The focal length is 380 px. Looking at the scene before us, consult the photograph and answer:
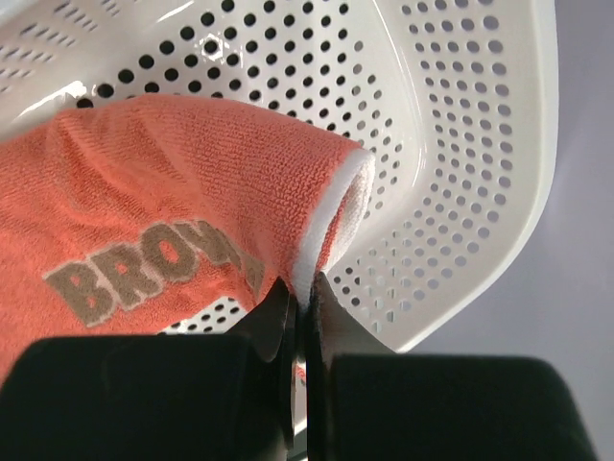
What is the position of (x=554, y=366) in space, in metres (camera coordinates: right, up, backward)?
(0.176, -0.097, -0.265)

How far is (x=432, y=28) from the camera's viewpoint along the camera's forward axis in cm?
20.1

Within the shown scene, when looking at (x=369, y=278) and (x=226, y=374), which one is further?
(x=369, y=278)

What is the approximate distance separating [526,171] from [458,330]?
201 millimetres

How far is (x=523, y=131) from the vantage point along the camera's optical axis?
0.664 ft

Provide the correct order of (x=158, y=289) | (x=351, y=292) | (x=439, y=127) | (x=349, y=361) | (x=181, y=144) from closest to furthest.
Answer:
1. (x=349, y=361)
2. (x=181, y=144)
3. (x=158, y=289)
4. (x=439, y=127)
5. (x=351, y=292)

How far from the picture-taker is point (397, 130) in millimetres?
256

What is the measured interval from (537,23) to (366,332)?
6.55 inches

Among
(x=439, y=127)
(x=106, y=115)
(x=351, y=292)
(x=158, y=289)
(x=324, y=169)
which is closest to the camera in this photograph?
(x=324, y=169)

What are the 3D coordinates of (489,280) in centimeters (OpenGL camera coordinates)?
(11.4, -3.2, -23.5)

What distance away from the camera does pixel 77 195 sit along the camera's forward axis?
17.3cm

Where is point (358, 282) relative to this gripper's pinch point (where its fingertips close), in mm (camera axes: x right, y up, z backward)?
(39, -20, -122)

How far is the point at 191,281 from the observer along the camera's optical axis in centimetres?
21.0

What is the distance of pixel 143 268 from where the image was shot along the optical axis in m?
0.202

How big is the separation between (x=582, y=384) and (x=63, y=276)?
0.323 m

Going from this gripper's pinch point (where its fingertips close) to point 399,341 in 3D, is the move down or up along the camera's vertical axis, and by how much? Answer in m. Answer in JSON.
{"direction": "down", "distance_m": 0.052}

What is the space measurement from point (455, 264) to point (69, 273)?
0.227 metres

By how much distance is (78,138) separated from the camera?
16.1 cm

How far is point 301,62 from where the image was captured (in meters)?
0.212

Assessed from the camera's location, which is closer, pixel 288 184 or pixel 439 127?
pixel 288 184

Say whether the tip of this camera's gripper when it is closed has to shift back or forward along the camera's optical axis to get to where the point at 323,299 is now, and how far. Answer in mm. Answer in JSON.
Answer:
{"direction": "back", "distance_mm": 42}

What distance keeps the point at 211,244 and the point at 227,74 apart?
9.1 centimetres

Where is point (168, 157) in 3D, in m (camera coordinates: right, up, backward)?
(-0.054, 0.028, -0.145)

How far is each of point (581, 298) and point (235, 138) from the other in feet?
0.746

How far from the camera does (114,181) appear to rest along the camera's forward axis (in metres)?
0.174

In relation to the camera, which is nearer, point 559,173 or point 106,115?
point 106,115

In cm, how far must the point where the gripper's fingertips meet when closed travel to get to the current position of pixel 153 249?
9.6
